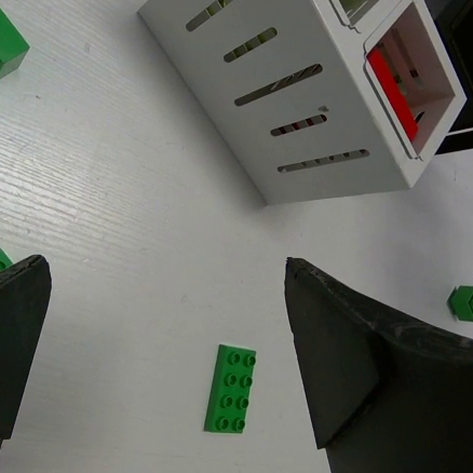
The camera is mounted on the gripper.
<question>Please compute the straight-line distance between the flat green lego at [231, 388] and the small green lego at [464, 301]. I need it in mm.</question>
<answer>Roughly 362 millimeters.</answer>
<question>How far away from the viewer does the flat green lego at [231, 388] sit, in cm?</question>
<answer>Roughly 32.5 centimeters.</answer>
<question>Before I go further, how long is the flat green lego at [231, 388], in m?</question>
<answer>Roughly 0.063 meters.</answer>
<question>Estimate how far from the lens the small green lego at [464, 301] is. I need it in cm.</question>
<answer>Roughly 51.3 centimeters.</answer>
